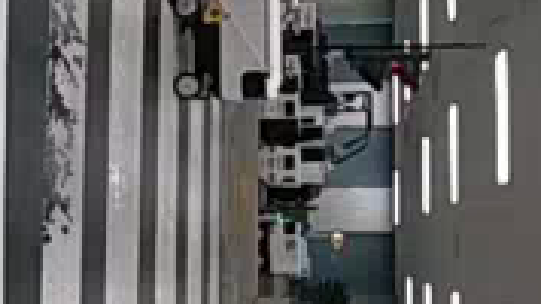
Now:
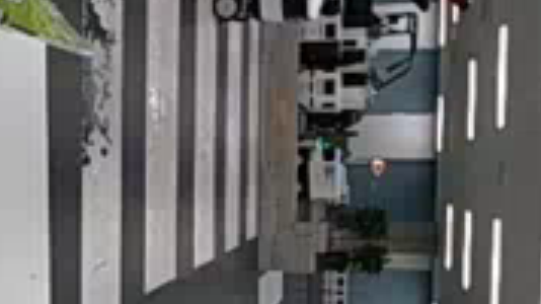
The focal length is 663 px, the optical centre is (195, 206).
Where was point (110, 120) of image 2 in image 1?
[72, 197]
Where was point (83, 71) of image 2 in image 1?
[45, 151]
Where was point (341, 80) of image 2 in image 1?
[301, 156]
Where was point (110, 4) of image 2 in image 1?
[74, 85]
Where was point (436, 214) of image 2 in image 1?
[396, 287]
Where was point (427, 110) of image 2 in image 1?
[383, 185]
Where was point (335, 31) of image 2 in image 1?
[294, 109]
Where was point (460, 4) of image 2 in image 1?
[411, 85]
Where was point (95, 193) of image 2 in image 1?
[55, 271]
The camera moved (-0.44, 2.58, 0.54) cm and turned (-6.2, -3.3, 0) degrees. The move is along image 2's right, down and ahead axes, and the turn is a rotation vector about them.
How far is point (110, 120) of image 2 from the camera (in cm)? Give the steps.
Same point in image 1: (72, 197)
Lens distortion: small
Without the rotation = (72, 197) rotated by (6.2, 3.3, 0) degrees = (110, 125)
Shift in y = 125 - 120 = 5 px, too small to triangulate
Depth by eye ≈ 274.7 cm
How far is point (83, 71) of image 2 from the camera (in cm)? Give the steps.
Same point in image 1: (45, 151)
Lens distortion: small
Without the rotation = (45, 151) rotated by (6.2, 3.3, 0) degrees = (83, 79)
Shift in y = 79 - 71 = 8 px, too small to triangulate
Depth by eye ≈ 248.8 cm
